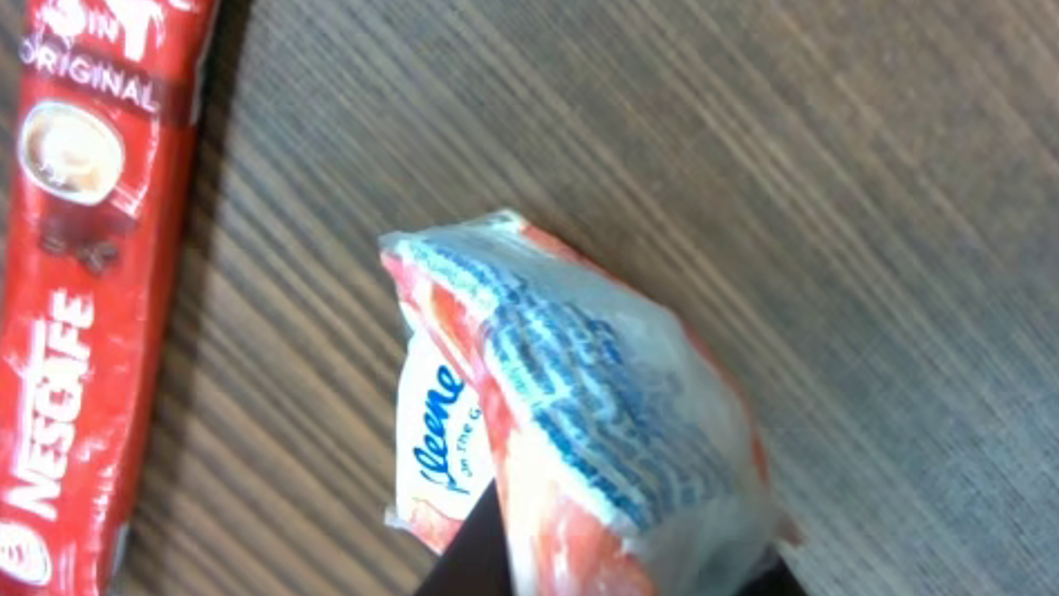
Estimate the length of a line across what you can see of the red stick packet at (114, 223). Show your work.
True size: about 2.8 cm
Edge pixels: (12, 206), (177, 234)
Size in the image = sqrt((177 - 12)^2 + (234 - 206)^2) = 167 px
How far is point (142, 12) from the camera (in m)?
0.110
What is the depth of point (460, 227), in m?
0.112
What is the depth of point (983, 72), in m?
0.105
